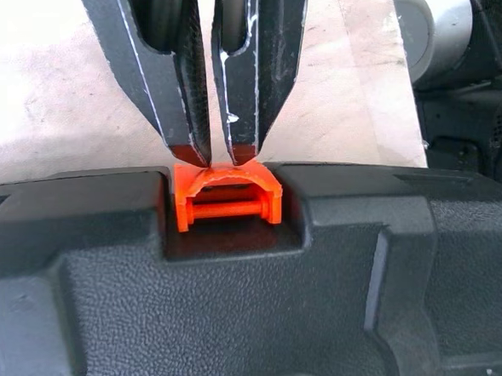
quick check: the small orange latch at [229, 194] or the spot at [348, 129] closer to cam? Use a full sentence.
Between the spot at [348, 129] and the small orange latch at [229, 194], the nearer to the camera turns out to be the small orange latch at [229, 194].
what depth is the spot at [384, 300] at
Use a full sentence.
From the viewpoint of this photo, the spot at [384, 300] is 100 millimetres away.
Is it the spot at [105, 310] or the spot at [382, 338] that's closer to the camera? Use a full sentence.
Comparing how far the spot at [105, 310] and the spot at [382, 338] are from the camera, the nearer is the spot at [105, 310].
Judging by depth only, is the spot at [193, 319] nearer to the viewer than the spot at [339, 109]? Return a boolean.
True
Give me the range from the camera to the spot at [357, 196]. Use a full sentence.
The image puts the spot at [357, 196] at a depth of 97 millimetres.
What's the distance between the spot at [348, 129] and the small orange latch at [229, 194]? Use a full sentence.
Between the spot at [348, 129] and the small orange latch at [229, 194], the distance is 77 millimetres.
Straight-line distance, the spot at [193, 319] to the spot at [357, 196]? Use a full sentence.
A string stretched from the spot at [193, 319] to the spot at [357, 196] would measure 56 millimetres.
